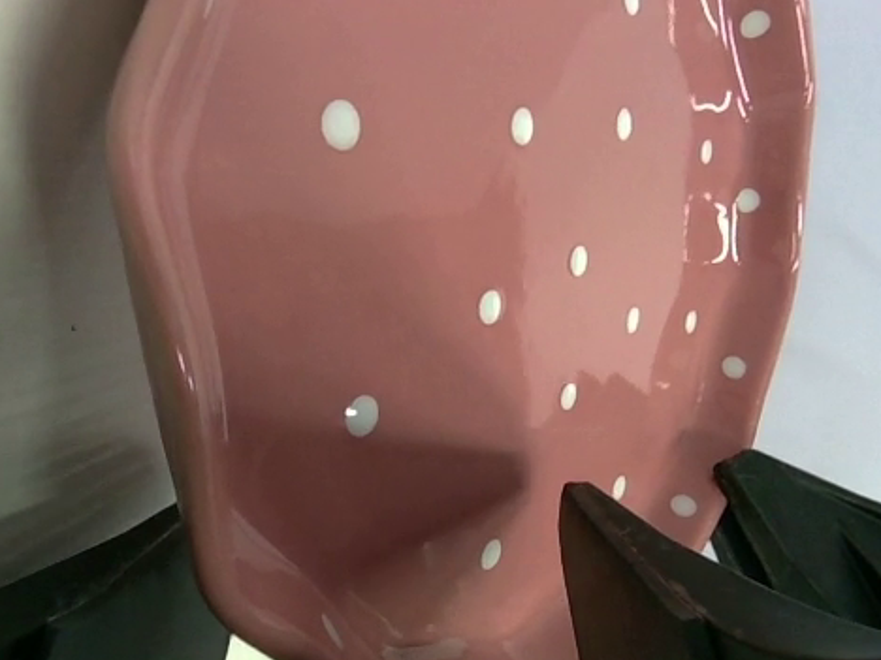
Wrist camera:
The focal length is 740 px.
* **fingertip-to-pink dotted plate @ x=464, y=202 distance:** 58 mm
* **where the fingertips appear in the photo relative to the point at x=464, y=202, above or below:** below
